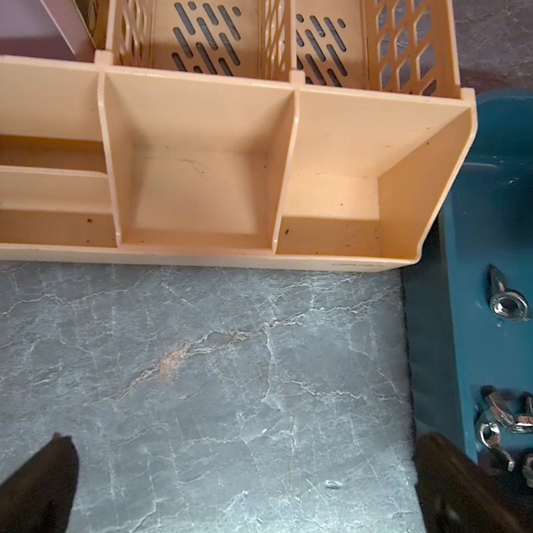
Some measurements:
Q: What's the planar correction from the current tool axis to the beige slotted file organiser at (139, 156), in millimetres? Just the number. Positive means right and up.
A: (-60, 42)
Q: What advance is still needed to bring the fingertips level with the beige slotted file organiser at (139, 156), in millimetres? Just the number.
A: 139
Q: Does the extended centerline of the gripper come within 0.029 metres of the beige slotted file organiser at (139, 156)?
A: no
